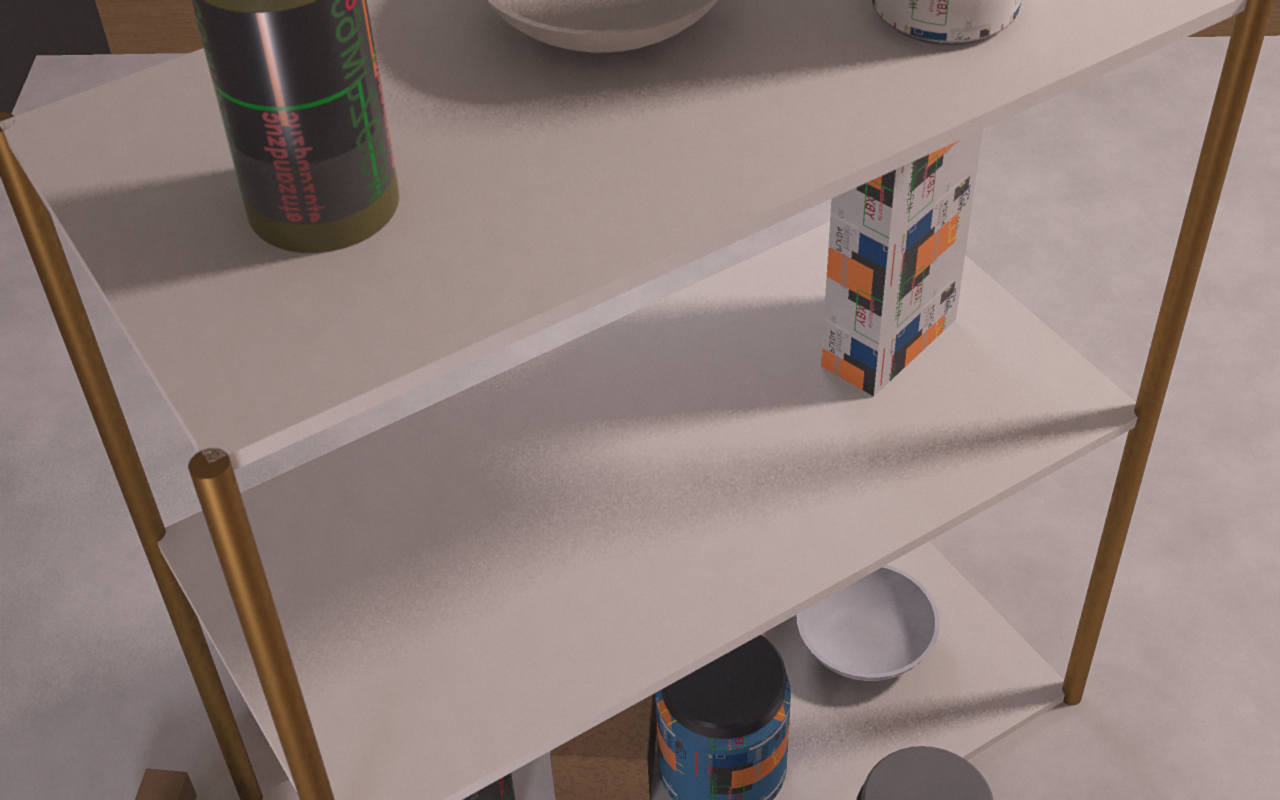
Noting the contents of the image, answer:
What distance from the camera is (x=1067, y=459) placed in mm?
972

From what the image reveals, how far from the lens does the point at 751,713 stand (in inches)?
41.68

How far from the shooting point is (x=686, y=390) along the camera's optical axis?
3.321 feet

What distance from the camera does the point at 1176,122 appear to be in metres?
1.63

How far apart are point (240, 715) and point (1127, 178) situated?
91.1 centimetres

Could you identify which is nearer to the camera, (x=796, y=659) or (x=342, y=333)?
(x=342, y=333)

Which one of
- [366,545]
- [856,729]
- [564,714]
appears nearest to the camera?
[564,714]

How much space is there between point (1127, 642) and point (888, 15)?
2.043ft

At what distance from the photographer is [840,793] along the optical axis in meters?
1.15

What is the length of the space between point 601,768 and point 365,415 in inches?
16.45

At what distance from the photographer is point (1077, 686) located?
1.18m

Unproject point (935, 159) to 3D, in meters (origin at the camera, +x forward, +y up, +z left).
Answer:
(0.911, 0.126, -0.155)

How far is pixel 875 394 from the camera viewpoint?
1003 mm

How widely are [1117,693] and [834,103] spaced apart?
62.0 cm

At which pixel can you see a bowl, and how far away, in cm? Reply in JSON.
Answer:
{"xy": [872, 626], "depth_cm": 123.1}

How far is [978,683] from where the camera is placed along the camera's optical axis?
120.0 cm

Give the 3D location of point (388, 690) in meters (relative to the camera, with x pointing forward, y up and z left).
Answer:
(0.876, -0.146, 0.127)

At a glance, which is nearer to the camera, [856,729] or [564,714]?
[564,714]
